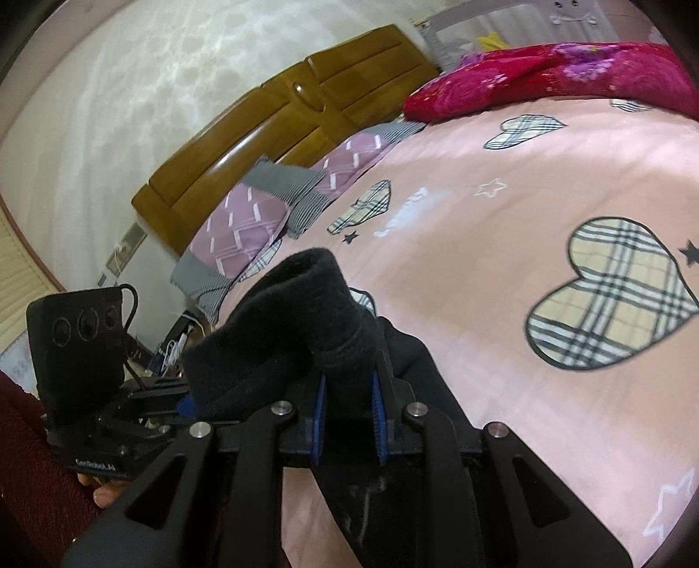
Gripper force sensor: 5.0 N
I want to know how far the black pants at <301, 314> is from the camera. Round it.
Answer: 4 inches
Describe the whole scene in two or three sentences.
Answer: A black gripper is at a bed with a pale pink sheet patterned with plaid hearts and stars, and dark fabric is bunched up at its jaws. Pink and grey pillows lie against a brown padded headboard, and a bright red floral blanket is on the far side of the bed. The wall behind is pale, and the wide-angle view makes the room look tilted and curved.
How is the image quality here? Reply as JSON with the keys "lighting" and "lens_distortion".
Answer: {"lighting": "indoor, moderate", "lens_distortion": "strong wide-angle curvature"}
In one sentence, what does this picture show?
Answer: It shows a black gripper with dark fabric at its jaws, over a bed with a pink heart-patterned sheet.
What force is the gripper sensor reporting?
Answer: The gripper force sensor reads 5.0 N.
